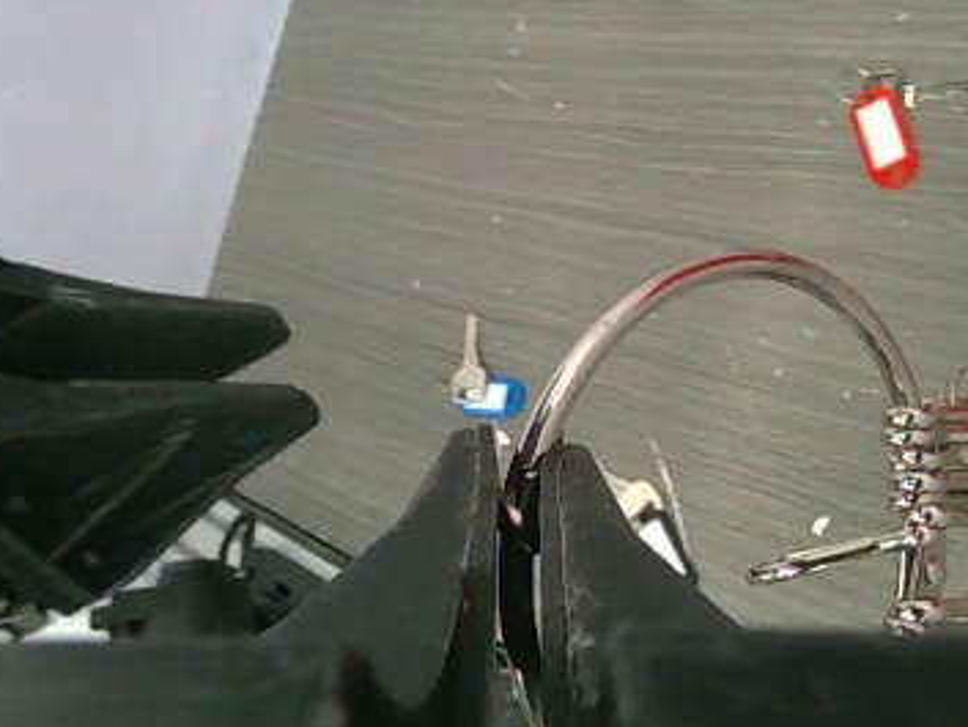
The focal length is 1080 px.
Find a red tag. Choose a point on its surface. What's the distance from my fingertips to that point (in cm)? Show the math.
Where the fingertips would meet: at (520, 463), depth ≈ 14.9 cm
Red tag: at (876, 113), depth ≈ 47.5 cm
Ahead = object depth - fingertip depth = 47.5 - 14.9 = 32.6 cm
Right of the fingertips ≈ 15.2 cm
Down from the fingertips ≈ -11.5 cm
Distance = √(ahead² + right² + down²) = √(32.6² + 15.2² + (-11.5)²) = 37.8 cm
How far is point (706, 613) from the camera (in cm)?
8.6
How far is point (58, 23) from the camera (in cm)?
73.4
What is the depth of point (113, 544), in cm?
28.8
